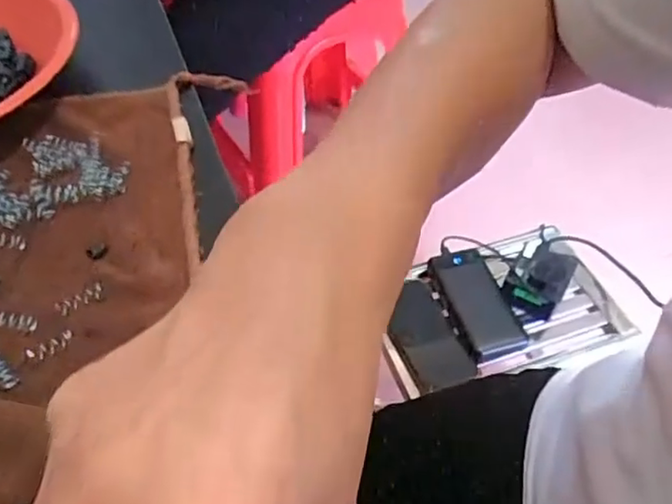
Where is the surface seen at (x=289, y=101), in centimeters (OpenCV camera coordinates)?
(-7.9, -25.7, 104.9)

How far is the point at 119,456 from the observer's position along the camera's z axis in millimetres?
131

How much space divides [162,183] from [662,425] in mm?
264

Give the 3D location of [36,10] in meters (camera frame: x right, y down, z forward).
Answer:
(-0.186, -0.150, 0.382)

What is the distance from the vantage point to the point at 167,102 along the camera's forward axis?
0.343 metres

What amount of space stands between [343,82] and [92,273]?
1.225 metres

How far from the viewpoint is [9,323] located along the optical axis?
24.7cm

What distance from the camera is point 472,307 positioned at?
0.772 meters

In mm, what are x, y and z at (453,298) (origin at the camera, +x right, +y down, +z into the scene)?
(149, 59, 780)

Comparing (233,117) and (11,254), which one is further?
(233,117)

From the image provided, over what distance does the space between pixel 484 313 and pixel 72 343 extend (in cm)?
60.0

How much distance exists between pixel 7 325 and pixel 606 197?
900 millimetres

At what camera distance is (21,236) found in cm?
27.8

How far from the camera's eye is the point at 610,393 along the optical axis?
1.143ft

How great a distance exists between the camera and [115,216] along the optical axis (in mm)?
287

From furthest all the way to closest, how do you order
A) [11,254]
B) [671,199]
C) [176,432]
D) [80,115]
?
[671,199]
[80,115]
[11,254]
[176,432]

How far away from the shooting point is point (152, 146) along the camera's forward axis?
31.7cm

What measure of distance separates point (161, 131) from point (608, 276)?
0.666 metres

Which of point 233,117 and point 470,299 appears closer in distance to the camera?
point 470,299

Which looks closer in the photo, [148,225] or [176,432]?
[176,432]

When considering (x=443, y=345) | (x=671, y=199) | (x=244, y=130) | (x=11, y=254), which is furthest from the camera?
(x=244, y=130)

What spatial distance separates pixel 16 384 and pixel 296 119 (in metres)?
0.901

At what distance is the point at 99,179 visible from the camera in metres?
0.300
